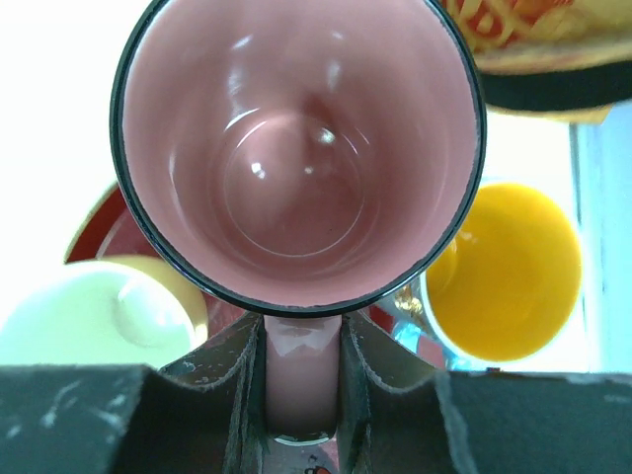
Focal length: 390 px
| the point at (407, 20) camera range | 9 centimetres |
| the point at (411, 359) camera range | 8 centimetres |
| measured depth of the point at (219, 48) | 11 centimetres |
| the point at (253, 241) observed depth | 14 centimetres |
